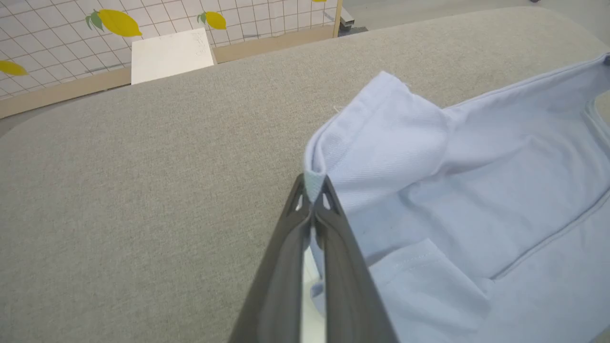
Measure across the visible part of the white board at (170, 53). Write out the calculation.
Actual size ≈ 22.2 cm
Opposite edges: (131, 63), (209, 45)
Size in the image = sqrt((209 - 131)^2 + (63 - 45)^2) = 80 px
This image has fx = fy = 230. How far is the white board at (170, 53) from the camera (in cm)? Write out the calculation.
Distance = focal length * actual size / size in the image = 230 * 22.2 / 80 = 63.8 cm
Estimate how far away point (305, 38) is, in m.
0.876
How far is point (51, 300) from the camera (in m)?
0.188
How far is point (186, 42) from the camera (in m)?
0.683
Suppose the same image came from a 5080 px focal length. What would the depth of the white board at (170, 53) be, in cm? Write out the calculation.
Distance = focal length * actual size / size in the image = 5080 * 22.2 / 80 = 1409.7 cm
